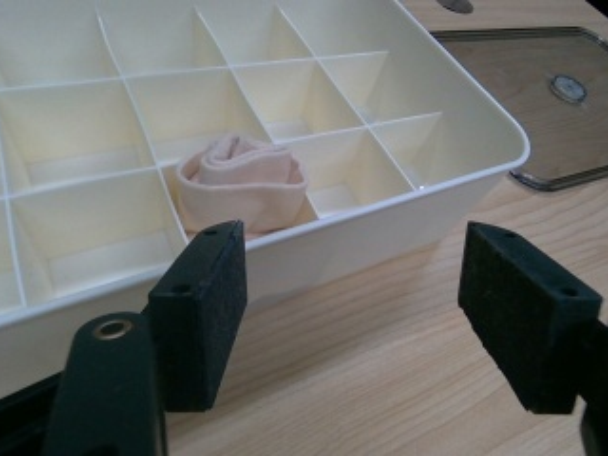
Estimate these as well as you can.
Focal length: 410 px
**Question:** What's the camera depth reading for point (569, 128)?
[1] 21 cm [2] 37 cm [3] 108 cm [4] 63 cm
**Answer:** [2] 37 cm

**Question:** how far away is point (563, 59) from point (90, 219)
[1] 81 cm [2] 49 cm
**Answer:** [2] 49 cm

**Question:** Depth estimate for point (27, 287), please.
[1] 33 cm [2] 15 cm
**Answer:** [2] 15 cm

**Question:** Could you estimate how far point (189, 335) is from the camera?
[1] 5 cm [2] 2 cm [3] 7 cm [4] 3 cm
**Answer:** [3] 7 cm

